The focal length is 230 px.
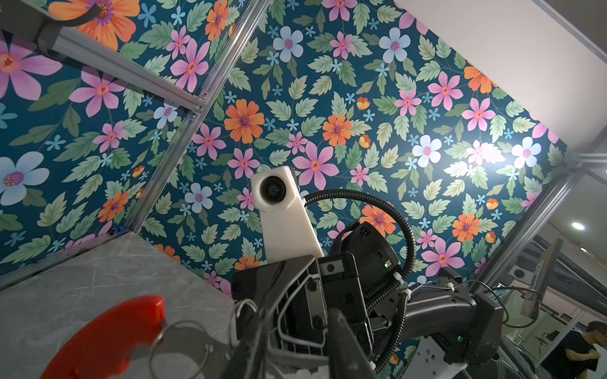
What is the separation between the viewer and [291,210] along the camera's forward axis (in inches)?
7.36

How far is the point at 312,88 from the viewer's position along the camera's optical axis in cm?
66.4

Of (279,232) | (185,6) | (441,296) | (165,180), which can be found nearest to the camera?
(279,232)

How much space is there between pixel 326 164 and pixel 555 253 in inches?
25.17

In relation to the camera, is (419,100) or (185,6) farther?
(419,100)

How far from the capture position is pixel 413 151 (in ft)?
2.267

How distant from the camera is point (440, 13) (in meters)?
0.647

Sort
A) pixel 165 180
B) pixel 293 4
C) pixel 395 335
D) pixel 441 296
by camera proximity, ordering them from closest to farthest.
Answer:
pixel 395 335 < pixel 441 296 < pixel 293 4 < pixel 165 180

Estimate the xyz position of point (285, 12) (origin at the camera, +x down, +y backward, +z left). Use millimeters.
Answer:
(-457, -637, 51)

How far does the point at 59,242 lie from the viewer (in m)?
0.473

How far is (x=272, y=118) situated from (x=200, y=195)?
12.24 inches

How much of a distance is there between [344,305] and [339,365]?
0.362 ft

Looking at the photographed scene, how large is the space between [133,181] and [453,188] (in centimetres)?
90.8

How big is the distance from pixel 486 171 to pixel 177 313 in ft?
3.038

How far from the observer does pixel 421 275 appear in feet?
2.455

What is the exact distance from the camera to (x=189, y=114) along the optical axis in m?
0.643

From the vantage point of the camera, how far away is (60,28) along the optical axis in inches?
9.67

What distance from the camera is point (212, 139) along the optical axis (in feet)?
2.234

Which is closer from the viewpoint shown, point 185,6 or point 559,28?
point 185,6

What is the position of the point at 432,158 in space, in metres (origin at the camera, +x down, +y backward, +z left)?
(-0.086, -0.693, -0.386)

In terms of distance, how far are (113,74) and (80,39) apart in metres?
0.063

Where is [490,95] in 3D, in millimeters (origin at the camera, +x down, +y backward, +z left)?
(-253, -669, -540)
